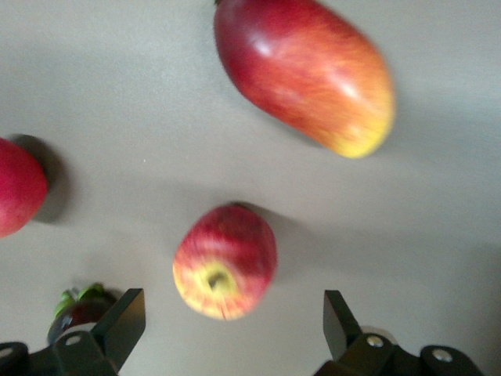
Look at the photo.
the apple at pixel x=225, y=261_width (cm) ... 6.2
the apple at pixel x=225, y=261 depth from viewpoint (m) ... 0.184
